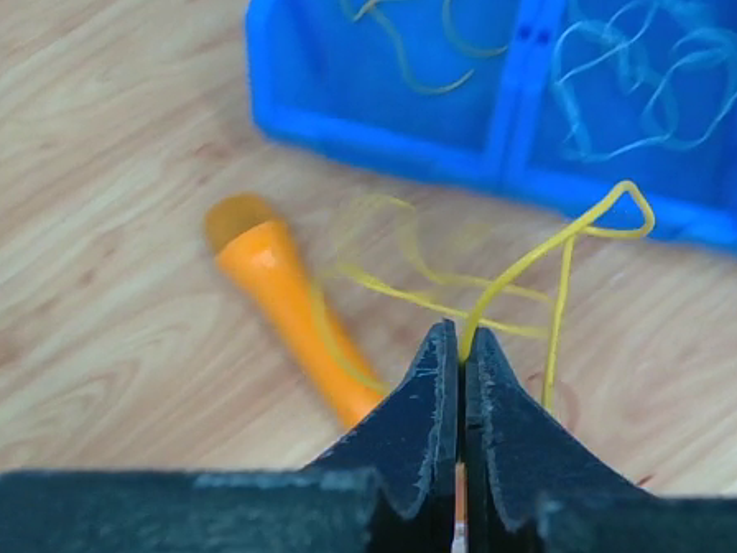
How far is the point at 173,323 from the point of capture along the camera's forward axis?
474mm

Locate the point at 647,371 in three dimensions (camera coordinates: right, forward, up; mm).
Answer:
(175, 430, -60)

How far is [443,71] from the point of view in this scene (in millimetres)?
482

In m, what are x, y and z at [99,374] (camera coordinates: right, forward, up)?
(-0.166, 0.473, -0.061)

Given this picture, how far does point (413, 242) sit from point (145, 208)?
0.587 feet

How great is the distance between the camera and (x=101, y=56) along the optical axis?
519 mm

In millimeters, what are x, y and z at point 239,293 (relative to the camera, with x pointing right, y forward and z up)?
(-81, 472, -11)

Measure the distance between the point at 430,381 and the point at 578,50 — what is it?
16.64 inches

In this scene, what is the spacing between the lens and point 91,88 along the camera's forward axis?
51.5 cm

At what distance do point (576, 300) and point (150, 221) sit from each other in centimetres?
28.3

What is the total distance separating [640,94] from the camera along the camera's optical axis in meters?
0.46

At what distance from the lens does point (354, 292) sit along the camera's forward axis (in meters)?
0.46

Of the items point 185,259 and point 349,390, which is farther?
point 185,259

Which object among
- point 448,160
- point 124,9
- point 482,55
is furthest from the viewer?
point 124,9

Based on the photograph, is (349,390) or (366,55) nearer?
(349,390)

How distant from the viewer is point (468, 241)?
461 millimetres

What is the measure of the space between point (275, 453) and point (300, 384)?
0.04 metres

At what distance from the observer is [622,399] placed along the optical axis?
0.43 meters

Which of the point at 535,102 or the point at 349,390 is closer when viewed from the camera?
the point at 535,102

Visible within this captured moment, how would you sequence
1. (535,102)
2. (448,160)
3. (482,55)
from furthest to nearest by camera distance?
1. (482,55)
2. (448,160)
3. (535,102)

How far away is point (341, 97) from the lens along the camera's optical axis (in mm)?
487

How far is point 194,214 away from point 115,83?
4.47 inches

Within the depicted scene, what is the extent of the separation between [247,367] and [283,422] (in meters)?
0.04
